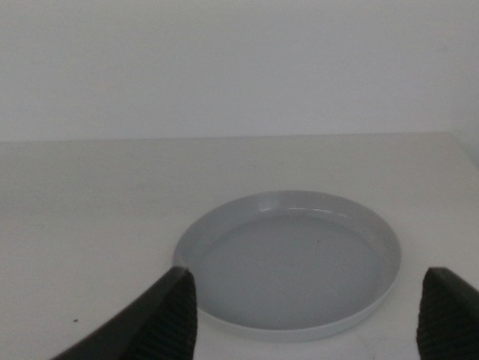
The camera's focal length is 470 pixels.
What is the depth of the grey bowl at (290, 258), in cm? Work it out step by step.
Real size ≈ 18.0 cm
Edge pixels: (174, 254), (396, 275)
Size in the image = √((396 - 174)² + (275 - 254)²) = 223 px
Distance = focal length · real size / size in the image = 470 · 18.0 / 223 = 37.9 cm
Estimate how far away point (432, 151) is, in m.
0.59
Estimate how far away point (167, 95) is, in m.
0.64
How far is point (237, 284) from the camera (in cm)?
37.5
